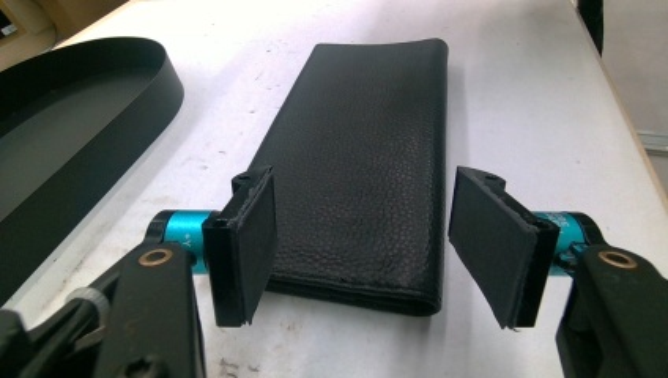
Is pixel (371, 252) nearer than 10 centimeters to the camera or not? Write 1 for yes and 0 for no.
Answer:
0
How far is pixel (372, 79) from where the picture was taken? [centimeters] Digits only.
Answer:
21.5
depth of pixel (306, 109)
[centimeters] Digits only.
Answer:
20.4
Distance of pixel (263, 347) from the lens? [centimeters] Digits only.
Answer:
13.1
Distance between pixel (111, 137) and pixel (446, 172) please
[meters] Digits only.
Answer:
0.192
